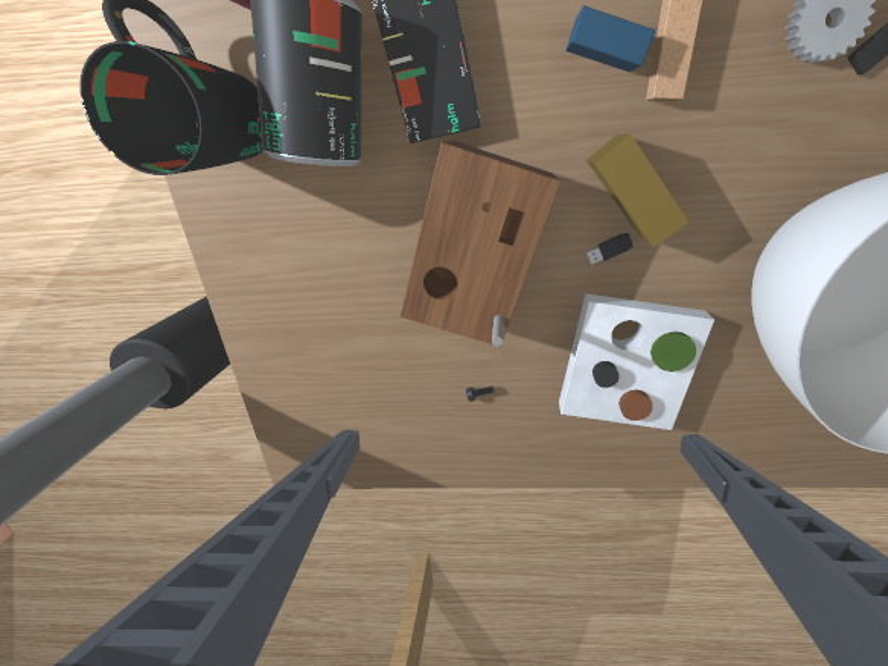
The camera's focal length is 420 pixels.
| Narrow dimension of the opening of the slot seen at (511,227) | 1.3 centimeters |
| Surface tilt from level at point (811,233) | 81 degrees |
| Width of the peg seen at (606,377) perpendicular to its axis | 2.4 centimeters |
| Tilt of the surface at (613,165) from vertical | 90 degrees |
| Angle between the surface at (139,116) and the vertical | 2 degrees |
